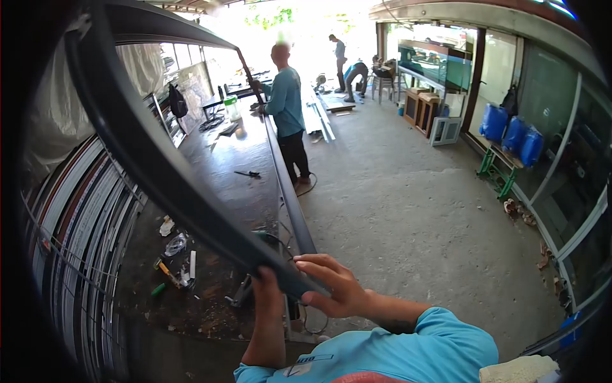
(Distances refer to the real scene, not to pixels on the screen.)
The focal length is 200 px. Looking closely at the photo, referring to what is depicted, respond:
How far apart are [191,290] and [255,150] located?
3.628 ft

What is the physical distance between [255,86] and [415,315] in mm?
1868

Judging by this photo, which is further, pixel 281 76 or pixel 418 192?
pixel 418 192

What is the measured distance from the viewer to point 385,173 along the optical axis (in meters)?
2.21

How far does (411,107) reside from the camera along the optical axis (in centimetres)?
286.0

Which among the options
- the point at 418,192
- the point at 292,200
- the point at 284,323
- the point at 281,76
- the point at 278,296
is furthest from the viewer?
the point at 418,192

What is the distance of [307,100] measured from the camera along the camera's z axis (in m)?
4.00

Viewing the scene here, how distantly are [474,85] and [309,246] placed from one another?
128.81 inches

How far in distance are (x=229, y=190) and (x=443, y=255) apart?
176.1 centimetres

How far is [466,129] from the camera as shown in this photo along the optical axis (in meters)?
2.72

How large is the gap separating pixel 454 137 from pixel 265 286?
3.17 meters

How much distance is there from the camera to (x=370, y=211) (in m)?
1.86

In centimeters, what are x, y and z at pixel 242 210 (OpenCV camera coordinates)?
(-42.6, 11.9, 96.2)

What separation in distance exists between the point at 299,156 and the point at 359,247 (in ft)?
3.43

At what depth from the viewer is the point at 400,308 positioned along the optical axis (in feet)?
0.98

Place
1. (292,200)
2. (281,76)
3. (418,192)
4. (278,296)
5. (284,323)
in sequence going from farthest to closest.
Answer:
(418,192)
(281,76)
(292,200)
(284,323)
(278,296)

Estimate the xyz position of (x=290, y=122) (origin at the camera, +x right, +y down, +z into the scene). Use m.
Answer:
(-0.269, -0.533, 1.532)

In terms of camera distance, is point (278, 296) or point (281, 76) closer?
point (278, 296)

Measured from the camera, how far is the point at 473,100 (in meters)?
2.24

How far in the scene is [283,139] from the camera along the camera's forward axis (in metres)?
1.67

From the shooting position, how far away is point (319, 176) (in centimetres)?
226.1

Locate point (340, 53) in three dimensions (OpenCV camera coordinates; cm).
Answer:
(38.3, -319.6, 385.9)
